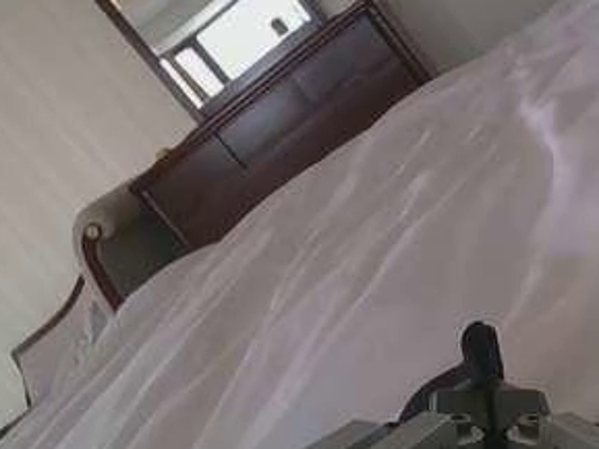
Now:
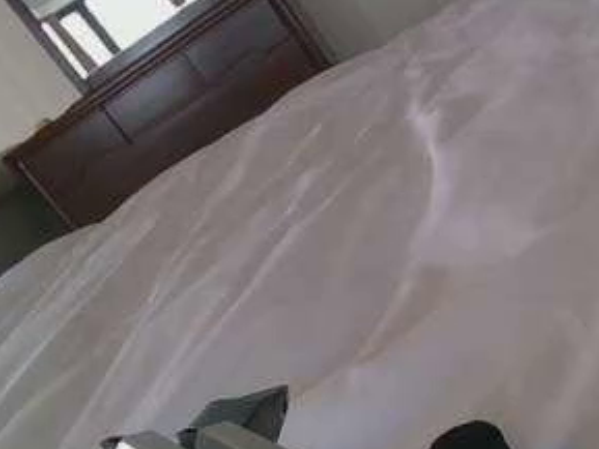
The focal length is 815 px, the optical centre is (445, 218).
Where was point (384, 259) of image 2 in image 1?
[507, 250]
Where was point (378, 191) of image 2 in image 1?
[495, 186]
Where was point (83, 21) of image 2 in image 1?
[197, 56]
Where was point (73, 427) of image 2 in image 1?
[204, 428]
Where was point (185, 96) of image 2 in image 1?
[293, 118]
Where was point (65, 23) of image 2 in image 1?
[180, 59]
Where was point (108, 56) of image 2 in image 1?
[220, 87]
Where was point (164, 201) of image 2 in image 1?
[280, 216]
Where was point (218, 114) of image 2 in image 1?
[326, 136]
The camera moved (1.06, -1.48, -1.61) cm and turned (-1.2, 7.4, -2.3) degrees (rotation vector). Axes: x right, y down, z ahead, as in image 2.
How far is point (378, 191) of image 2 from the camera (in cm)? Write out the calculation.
Match in image 1: (495, 186)
Lens distortion: small
Without the rotation = (495, 186) rotated by (1.2, -7.4, 2.3) degrees = (391, 169)
Disparity in y = 169 - 191 = -22 px
Pixels from centre = 169 - 218 = -49 px
Depth = (focal length · move down - pixels from centre · move ahead) / disparity = (815 · (-1.48) - (-49) · (-1.61)) / (-22) = (-1206.2 - 78.89) / (-22) = -1285.09 / (-22) = 58.4 cm
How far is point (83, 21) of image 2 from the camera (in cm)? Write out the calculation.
Match in image 1: (197, 56)
Lens distortion: small
Without the rotation = (197, 56) rotated by (1.2, -7.4, 2.3) degrees = (83, 17)
Disparity in y = 17 - 21 = -4 px, too small to triangulate
Estimated depth ≈ 318.5 cm
